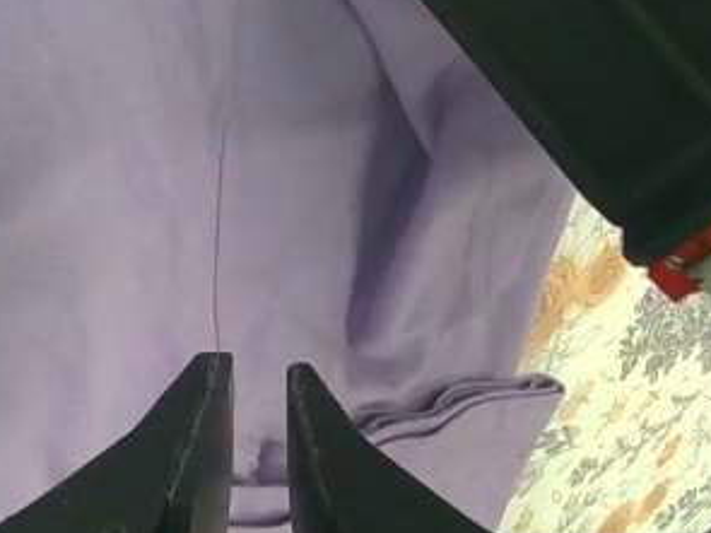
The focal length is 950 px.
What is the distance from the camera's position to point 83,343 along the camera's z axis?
0.219 m

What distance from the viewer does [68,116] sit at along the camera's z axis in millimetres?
188

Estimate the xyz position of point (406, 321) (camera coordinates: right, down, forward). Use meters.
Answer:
(0.014, 0.016, 0.276)

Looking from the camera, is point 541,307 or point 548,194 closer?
point 548,194

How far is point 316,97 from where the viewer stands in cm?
23.1

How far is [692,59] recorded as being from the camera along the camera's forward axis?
0.149 meters

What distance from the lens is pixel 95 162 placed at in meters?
0.198

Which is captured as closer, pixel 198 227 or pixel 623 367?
pixel 198 227

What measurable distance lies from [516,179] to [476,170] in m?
0.022

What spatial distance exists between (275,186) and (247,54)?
38 mm

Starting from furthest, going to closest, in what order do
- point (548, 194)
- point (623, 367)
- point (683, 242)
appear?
point (623, 367) > point (548, 194) > point (683, 242)

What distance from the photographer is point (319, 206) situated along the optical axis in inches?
9.80

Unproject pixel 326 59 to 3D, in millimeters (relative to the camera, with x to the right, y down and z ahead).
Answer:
(-7, -50, 227)

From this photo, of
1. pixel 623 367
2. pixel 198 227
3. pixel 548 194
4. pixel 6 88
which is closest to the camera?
pixel 6 88

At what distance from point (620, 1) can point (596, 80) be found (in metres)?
0.013

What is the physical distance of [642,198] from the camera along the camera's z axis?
0.154 metres

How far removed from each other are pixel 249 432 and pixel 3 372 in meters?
0.085

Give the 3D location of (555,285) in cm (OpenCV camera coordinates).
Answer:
(7.3, 0.7, 36.0)

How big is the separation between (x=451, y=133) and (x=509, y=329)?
100mm

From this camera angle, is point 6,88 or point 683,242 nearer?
point 683,242

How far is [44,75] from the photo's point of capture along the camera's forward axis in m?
0.181

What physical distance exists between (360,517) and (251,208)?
6.15 inches

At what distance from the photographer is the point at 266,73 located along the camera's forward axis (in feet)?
0.712
